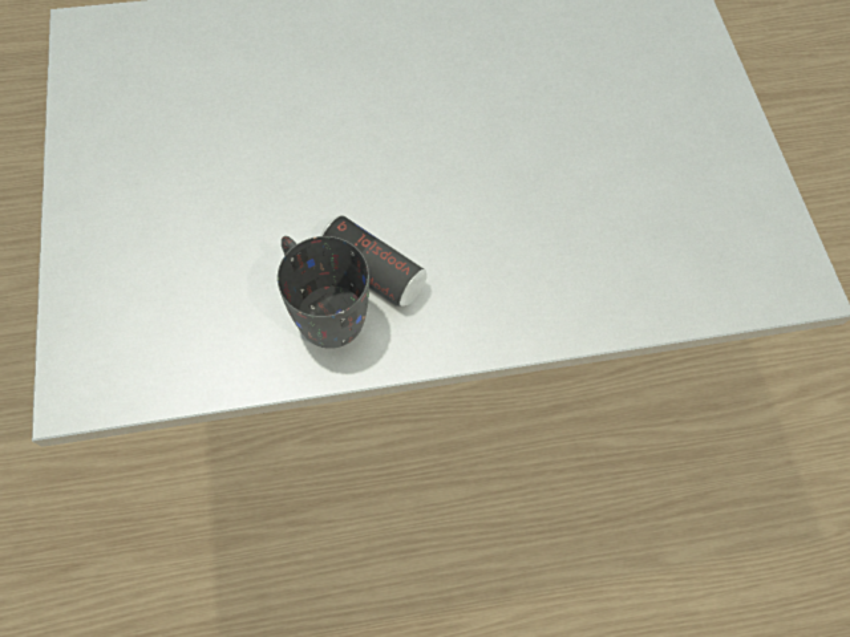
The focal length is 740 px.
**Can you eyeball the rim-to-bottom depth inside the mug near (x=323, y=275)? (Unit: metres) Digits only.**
0.11

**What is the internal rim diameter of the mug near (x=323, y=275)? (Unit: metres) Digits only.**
0.10

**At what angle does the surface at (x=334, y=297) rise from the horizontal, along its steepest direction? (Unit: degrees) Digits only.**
0

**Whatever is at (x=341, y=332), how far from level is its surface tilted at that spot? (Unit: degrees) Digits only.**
85

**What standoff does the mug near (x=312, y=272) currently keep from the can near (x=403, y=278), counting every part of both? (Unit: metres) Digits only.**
0.01

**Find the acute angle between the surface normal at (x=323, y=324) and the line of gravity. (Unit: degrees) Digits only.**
88

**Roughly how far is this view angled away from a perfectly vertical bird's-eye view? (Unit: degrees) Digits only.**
24

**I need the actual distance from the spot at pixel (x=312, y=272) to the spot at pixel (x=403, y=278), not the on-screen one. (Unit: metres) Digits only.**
0.11

